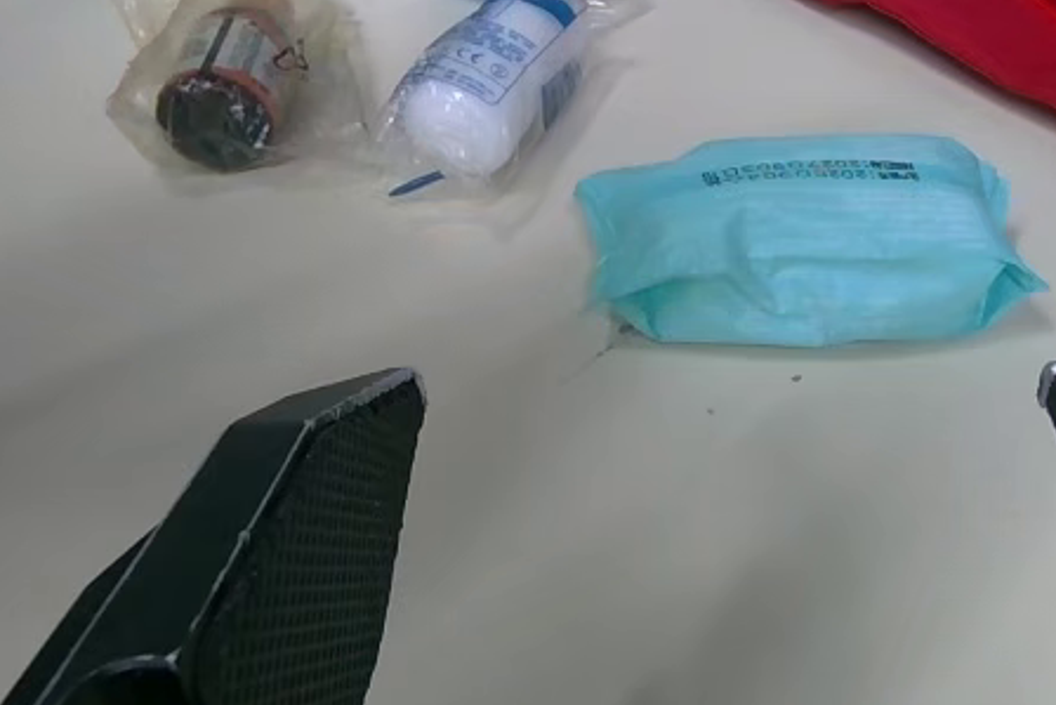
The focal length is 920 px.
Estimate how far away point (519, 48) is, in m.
0.25
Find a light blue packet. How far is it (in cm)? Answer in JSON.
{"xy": [783, 241], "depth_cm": 21.2}
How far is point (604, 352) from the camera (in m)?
0.20
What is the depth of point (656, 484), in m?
0.17
